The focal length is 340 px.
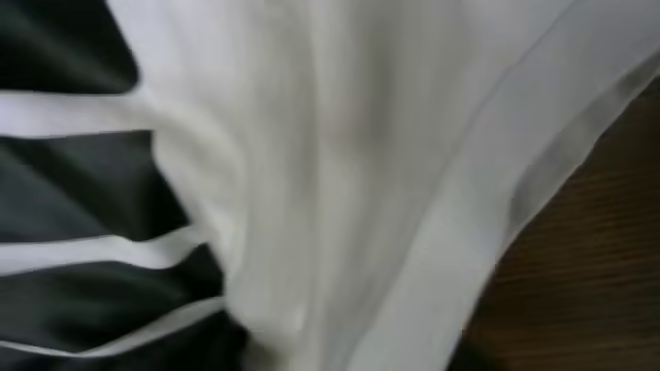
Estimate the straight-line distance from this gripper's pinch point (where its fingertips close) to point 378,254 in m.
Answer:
0.021

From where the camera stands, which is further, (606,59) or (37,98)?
(37,98)

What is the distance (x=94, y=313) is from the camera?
11.9cm

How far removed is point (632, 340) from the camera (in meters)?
0.094

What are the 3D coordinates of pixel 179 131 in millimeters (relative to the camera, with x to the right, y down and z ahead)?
(-47, -17, 105)

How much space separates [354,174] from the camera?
0.328 feet

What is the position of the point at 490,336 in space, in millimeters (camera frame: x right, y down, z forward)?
(47, 45, 98)

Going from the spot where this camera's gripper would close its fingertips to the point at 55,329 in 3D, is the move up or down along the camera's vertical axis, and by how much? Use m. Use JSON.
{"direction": "down", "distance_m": 0.019}

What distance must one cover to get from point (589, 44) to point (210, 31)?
0.102 meters

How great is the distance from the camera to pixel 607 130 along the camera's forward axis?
3.45 inches

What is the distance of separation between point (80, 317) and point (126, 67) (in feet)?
0.298

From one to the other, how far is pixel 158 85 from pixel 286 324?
0.084m

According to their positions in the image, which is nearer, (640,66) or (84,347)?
(640,66)

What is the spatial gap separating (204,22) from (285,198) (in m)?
0.057

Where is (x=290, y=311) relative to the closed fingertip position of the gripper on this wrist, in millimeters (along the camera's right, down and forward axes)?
(-11, 5, 7)

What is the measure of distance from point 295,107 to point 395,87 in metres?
0.029

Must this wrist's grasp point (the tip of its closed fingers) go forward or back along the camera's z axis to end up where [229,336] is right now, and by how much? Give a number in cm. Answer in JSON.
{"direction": "back", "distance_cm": 2.5}

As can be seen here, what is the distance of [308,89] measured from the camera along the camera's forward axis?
9.8cm

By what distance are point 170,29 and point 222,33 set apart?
1.6 centimetres

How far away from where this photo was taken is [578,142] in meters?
0.089

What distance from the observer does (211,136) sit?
104 mm

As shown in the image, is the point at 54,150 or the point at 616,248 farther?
the point at 54,150

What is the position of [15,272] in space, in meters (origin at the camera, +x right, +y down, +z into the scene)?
(-0.115, 0.031, 0.121)

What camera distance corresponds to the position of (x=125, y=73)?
0.106 metres

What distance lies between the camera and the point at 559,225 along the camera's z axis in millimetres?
92
